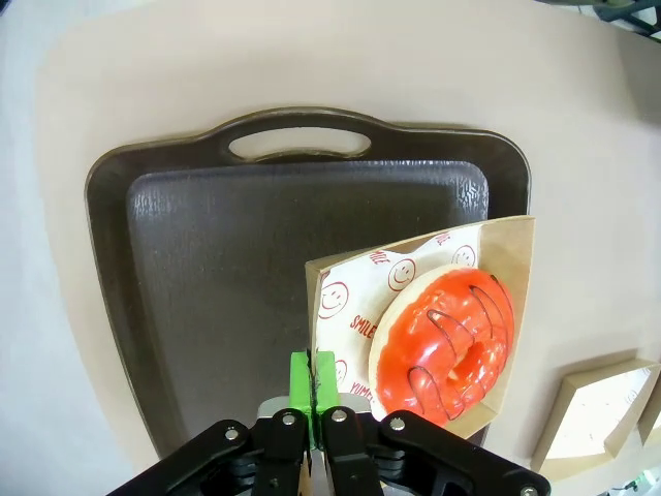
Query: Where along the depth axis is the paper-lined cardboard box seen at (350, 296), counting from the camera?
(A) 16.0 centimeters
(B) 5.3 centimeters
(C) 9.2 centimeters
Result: A
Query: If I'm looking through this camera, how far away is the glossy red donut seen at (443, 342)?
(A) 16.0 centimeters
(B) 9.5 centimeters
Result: A
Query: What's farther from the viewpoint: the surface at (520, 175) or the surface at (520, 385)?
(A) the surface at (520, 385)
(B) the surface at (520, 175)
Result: A
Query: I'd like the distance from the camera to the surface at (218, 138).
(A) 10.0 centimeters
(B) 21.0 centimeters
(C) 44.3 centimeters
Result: B
